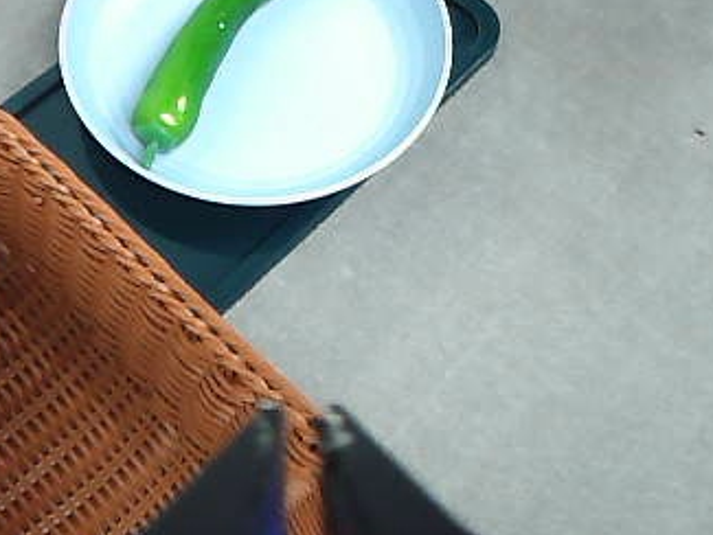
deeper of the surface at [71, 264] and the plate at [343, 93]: The plate at [343, 93].
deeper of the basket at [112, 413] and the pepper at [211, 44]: The pepper.
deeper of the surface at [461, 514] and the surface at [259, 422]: The surface at [461, 514].
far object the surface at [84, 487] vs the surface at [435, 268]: The surface at [435, 268].
